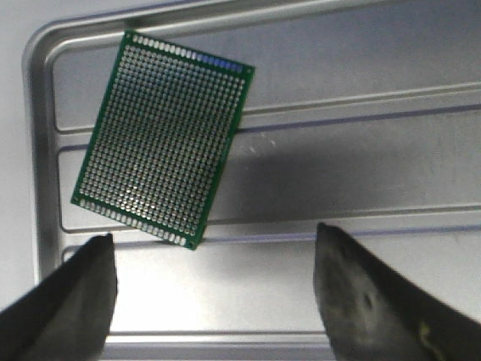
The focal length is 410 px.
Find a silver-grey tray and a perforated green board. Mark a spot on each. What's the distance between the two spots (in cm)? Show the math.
Silver-grey tray: at (359, 135), depth: about 15.9 cm
Perforated green board: at (170, 114), depth: about 17.5 cm
Difference in the image plane: about 7.4 cm
Depth difference = 17.5 - 15.9 = 1.6 cm
Distance = sqrt(difference in the image plane^2 + depth difference^2) = sqrt(7.4^2 + 1.6^2) = 7.6 cm
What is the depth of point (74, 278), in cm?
8.9
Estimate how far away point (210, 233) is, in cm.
16.9
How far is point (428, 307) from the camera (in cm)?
7.5
